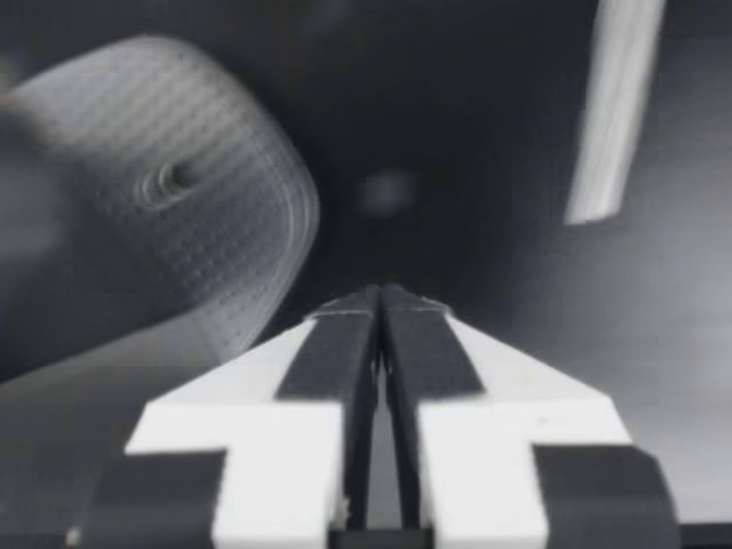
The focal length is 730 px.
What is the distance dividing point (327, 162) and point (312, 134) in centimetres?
1.7

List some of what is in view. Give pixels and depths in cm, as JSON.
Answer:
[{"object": "perforated cup tray", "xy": [173, 229], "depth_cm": 39.0}]

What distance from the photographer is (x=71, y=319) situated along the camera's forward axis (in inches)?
16.19

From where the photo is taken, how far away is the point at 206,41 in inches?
15.10

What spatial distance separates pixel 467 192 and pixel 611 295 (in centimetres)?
8.9

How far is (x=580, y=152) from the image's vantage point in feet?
1.18

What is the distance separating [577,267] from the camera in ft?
1.21

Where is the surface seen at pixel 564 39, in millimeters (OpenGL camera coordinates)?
(86, 112, -355)

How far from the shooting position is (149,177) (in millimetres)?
387

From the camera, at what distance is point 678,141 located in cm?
35.2

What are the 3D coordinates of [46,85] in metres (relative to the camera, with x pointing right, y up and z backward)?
(-0.182, 0.098, -0.389)

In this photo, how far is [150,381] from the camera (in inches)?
16.15

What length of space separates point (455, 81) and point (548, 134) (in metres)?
0.05

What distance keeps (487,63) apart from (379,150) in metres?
0.07

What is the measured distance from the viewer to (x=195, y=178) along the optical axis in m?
0.38
